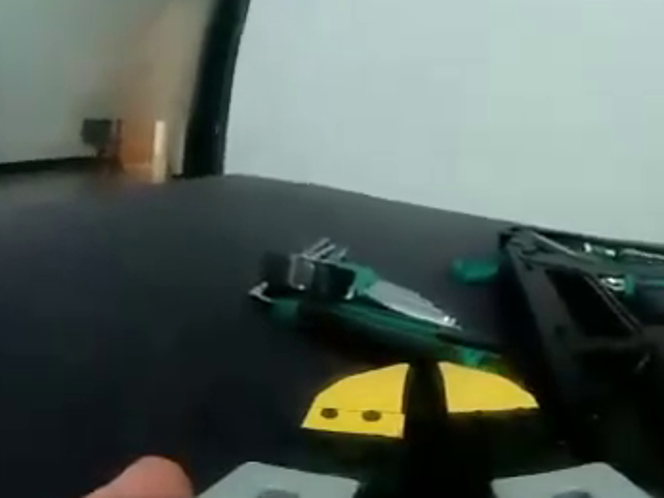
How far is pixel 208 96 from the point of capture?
0.67m

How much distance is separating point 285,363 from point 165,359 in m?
0.06

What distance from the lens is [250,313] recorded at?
0.22m

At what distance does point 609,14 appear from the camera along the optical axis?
44.3 cm

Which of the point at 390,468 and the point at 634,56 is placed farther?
the point at 634,56

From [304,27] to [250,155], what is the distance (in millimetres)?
240

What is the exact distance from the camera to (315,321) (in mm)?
206

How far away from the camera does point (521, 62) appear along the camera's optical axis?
516mm

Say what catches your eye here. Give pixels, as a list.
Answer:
- black tabletop (48,302)

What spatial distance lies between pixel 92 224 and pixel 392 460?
0.31 metres

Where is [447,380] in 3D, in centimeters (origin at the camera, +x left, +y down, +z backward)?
(-2.9, 3.6, -10.1)

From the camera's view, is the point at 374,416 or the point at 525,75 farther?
the point at 525,75

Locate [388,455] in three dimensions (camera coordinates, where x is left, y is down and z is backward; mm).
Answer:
(-9, 43, -76)

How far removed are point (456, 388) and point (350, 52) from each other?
0.61m

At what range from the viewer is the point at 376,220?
475 millimetres

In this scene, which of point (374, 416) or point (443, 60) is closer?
point (374, 416)

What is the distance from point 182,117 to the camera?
2.164ft

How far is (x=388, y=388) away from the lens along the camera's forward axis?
100 mm
